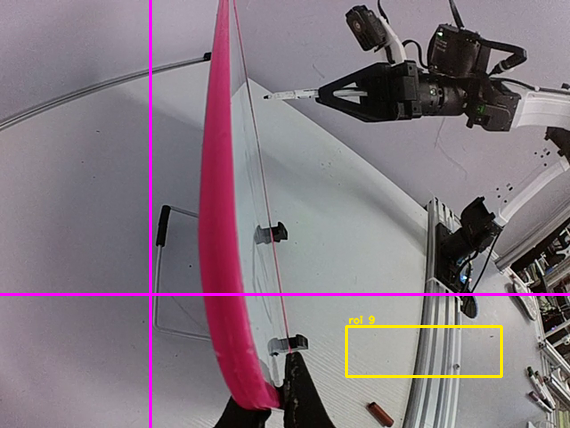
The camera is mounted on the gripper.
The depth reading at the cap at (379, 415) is 30 centimetres.
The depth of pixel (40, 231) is 27 centimetres.
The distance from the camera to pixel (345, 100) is 31 centimetres.
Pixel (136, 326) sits 27 centimetres from the camera.
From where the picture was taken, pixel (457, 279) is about 54 centimetres away.
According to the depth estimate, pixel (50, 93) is 40 centimetres from the camera.
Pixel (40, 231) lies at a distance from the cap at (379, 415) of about 46 centimetres.
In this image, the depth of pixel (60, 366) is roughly 20 centimetres.
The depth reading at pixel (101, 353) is 23 centimetres.
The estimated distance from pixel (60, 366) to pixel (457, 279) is 67 centimetres.
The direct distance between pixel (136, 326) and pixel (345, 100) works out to 32 centimetres.
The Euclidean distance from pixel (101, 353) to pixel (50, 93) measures 44 centimetres.
